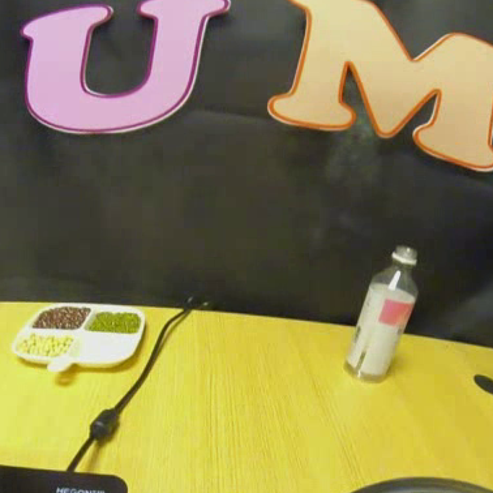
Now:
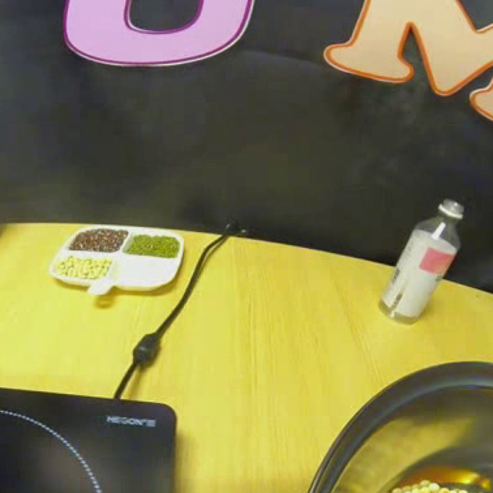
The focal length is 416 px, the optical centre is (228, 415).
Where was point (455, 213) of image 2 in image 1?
[409, 259]
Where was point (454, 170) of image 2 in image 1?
[406, 216]
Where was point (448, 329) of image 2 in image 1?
[417, 384]
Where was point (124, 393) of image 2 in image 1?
[79, 466]
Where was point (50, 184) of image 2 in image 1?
[15, 261]
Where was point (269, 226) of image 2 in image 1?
[230, 295]
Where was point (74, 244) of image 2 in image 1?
[38, 322]
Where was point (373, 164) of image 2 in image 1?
[326, 224]
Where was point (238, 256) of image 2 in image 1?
[199, 330]
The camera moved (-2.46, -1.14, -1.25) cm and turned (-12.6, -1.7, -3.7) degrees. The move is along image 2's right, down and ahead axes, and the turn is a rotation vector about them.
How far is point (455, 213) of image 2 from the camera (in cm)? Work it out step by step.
Match in image 1: (409, 259)
Lens distortion: too large to triangulate
Estimated depth ~ 37.2 cm
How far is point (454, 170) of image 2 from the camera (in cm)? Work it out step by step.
Match in image 1: (406, 216)
Lens distortion: too large to triangulate
Estimated depth ~ 43.2 cm
